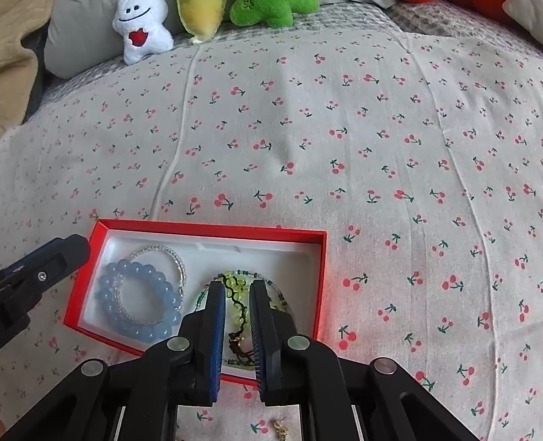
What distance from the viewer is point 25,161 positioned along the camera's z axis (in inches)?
14.67

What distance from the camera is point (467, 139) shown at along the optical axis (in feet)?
0.794

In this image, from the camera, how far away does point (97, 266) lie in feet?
0.627

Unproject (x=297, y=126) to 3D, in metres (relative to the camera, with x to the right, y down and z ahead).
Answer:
(0.027, -0.092, 0.269)

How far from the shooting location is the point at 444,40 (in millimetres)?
299

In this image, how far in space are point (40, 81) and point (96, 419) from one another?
90.7 cm

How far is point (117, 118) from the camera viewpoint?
0.331m

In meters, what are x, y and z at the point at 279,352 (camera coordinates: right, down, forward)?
(0.003, 0.038, 0.075)

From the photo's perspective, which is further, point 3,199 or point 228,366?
point 3,199

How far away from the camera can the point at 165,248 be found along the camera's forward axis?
0.639 ft

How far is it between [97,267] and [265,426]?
174 mm

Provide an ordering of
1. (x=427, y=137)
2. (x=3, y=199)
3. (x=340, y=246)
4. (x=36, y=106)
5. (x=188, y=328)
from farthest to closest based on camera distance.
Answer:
(x=36, y=106)
(x=3, y=199)
(x=427, y=137)
(x=340, y=246)
(x=188, y=328)

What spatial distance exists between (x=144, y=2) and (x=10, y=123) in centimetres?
49.0

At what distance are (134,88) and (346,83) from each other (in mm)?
286

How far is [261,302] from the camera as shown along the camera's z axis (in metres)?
0.101

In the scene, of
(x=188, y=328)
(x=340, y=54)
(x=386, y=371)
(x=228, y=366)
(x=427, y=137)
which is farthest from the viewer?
(x=340, y=54)

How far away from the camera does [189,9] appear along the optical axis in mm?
388

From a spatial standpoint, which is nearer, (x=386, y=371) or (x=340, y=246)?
(x=386, y=371)

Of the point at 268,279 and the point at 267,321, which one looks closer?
the point at 267,321

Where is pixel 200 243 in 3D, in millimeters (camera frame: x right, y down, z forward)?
(-49, 16, 188)

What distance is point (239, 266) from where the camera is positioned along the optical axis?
18.2cm

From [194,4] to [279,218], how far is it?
17.18 inches

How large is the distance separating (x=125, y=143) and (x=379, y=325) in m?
0.344
